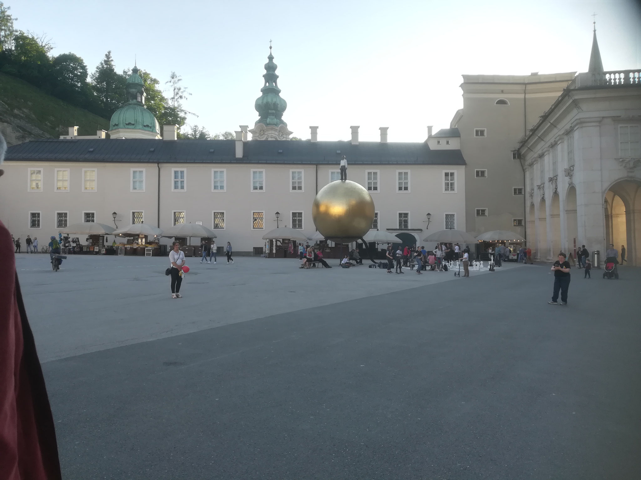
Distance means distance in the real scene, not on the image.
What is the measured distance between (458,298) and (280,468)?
34.3ft

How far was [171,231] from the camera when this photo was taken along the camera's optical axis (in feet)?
125

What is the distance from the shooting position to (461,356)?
20.8 ft

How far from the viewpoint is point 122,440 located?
3641 mm

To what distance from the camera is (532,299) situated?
12.8 m

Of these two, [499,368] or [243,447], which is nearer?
[243,447]

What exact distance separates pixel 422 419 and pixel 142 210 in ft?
146

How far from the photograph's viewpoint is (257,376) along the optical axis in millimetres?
5316

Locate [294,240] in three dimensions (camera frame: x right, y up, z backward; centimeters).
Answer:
(-240, -1, -4203)

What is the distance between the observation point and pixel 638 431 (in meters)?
3.89

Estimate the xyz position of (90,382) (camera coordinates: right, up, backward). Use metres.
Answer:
(-2.52, -1.57, -5.07)

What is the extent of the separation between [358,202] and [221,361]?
11.3 m

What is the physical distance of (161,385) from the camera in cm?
497

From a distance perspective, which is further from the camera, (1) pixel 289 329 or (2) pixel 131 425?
(1) pixel 289 329

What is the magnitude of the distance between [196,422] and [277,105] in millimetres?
73766

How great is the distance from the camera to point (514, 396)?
4.73 m

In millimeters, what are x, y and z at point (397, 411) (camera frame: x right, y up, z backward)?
(719, -1590, -4293)

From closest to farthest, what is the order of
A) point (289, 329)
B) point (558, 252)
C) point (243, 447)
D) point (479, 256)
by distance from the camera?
point (243, 447) → point (289, 329) → point (558, 252) → point (479, 256)

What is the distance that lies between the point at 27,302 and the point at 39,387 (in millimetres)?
10682

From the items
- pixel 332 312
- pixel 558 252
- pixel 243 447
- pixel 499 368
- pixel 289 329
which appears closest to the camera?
pixel 243 447

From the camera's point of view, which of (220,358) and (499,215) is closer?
(220,358)

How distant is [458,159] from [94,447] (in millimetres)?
45874

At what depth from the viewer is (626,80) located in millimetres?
26906
